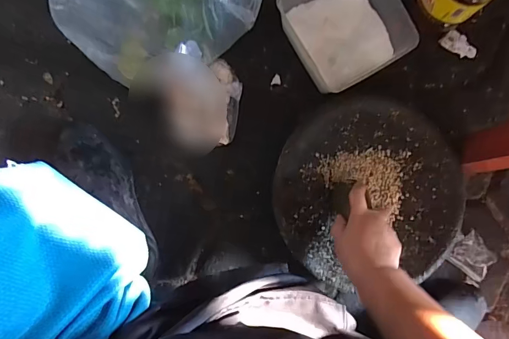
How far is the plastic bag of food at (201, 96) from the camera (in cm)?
59.3
